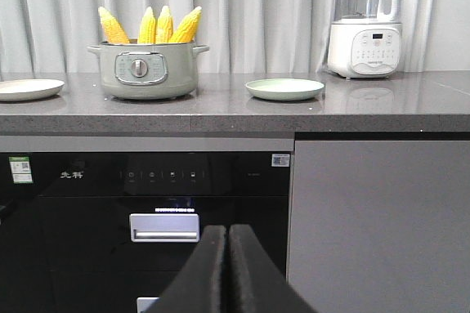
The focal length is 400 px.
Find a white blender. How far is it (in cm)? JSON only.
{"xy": [365, 28], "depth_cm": 119.6}
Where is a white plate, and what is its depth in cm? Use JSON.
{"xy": [51, 85], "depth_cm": 108.8}
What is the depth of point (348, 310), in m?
1.032
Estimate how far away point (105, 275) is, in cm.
101.2
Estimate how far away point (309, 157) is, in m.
0.891
